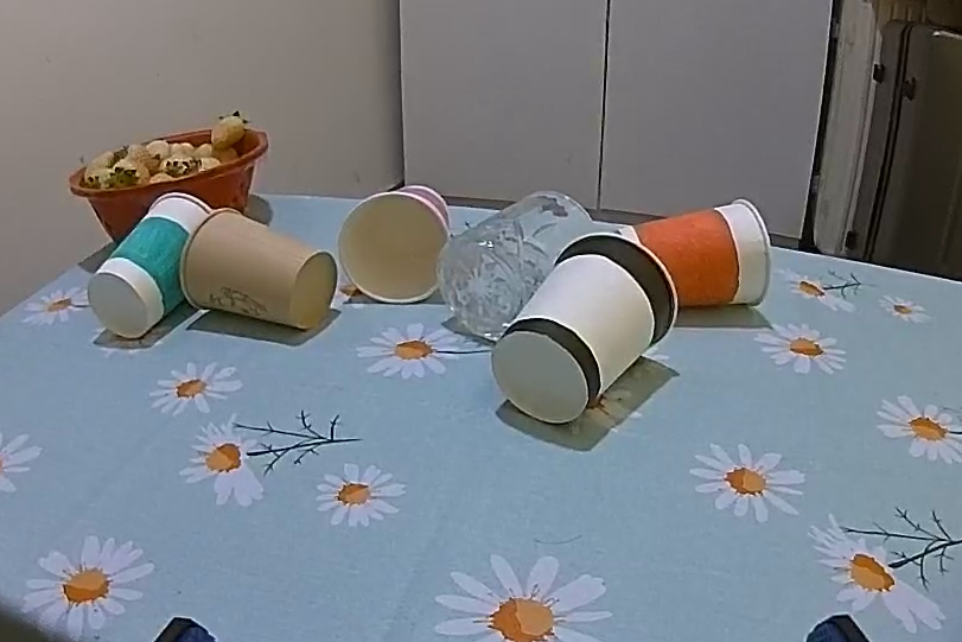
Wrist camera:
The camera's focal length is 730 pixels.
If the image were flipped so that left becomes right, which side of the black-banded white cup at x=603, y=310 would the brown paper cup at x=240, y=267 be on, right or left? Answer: right
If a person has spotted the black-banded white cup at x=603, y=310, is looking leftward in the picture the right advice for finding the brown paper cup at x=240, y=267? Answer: yes
